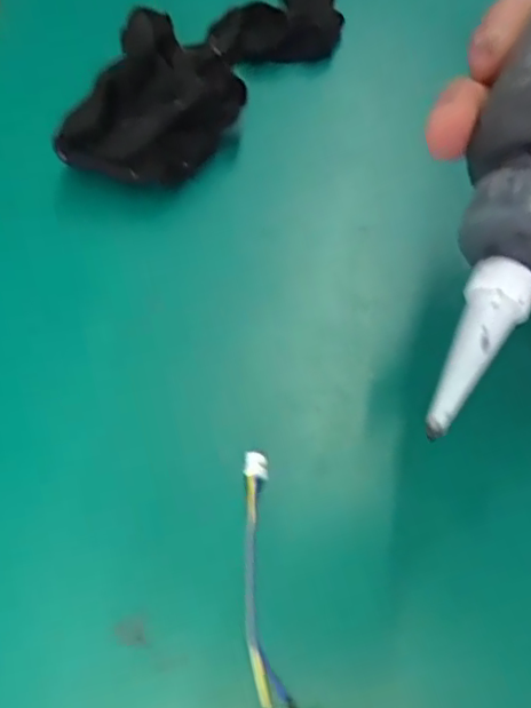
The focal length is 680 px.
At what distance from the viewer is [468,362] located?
14.9 centimetres

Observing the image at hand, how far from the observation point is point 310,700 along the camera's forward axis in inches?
9.68

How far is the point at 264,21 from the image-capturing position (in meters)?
0.315

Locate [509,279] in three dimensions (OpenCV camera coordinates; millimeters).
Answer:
(53, -16, 152)

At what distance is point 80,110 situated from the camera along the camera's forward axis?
276 mm

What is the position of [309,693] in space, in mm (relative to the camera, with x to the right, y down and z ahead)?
(15, 123, 247)

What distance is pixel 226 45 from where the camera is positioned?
1.028 feet

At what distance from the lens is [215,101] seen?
276mm

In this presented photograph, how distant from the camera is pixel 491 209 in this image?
0.510 feet

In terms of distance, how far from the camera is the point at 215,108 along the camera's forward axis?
27.7 centimetres

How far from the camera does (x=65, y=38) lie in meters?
0.483
